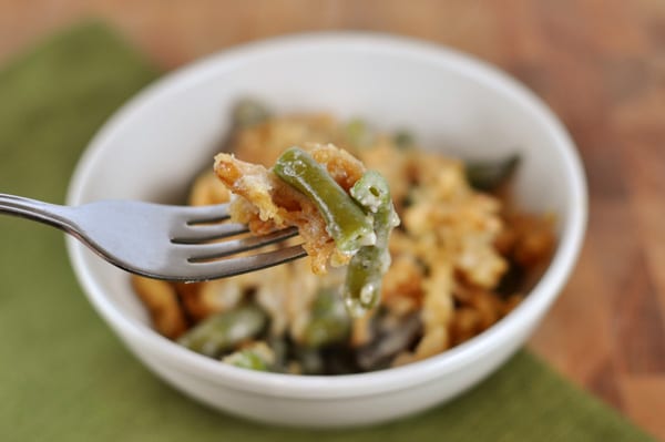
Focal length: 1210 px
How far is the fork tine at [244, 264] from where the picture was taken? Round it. 0.29 m
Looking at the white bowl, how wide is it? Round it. 0.16 m
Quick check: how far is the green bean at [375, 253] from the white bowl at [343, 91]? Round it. 0.13 m
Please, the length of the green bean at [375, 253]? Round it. 0.03 m
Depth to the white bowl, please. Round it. 0.40 m
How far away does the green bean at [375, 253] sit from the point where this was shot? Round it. 0.29 m
